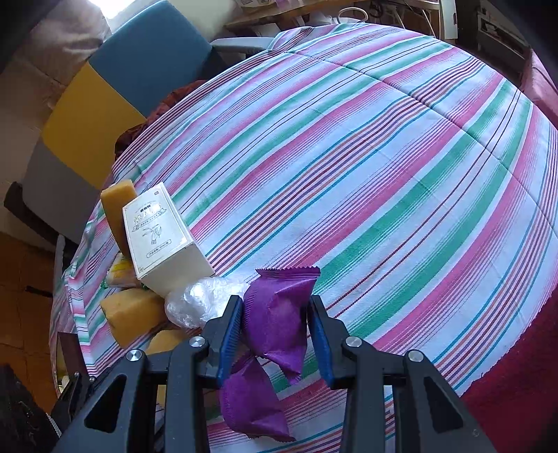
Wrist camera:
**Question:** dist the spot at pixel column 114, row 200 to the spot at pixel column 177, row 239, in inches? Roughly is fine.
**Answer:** 4 in

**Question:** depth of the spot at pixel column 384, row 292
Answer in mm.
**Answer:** 125 mm

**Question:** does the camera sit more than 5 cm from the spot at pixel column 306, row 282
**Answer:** Yes

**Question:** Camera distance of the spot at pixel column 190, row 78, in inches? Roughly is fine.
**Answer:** 23 in

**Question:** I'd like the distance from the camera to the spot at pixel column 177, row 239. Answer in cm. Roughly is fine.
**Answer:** 14 cm

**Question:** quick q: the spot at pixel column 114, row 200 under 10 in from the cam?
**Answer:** Yes

